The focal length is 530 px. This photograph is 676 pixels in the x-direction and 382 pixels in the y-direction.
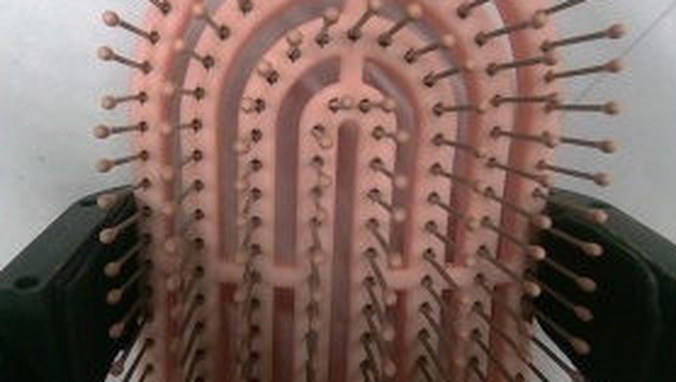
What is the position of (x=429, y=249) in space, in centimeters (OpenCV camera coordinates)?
(1.4, 0.9, 8.2)

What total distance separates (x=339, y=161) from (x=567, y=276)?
0.125 ft

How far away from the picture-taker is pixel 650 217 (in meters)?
0.107

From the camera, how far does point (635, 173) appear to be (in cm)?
10.6

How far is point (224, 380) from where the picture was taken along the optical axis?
0.273ft

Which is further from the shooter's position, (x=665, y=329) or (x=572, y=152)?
(x=572, y=152)

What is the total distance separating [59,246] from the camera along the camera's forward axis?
6.5 cm

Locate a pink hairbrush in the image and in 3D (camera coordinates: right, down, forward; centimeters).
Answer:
[348,156], at (0.1, -0.5, 7.8)

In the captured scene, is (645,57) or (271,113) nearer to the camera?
(271,113)

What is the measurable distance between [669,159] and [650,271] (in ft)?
0.150

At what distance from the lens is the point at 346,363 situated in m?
0.085

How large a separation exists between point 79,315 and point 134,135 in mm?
26

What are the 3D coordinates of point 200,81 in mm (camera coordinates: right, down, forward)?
(-19, -15, 73)

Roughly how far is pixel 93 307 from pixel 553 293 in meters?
0.066

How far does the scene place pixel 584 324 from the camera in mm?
79

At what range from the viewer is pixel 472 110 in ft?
0.256

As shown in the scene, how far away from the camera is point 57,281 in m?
0.059

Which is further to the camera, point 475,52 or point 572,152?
point 572,152
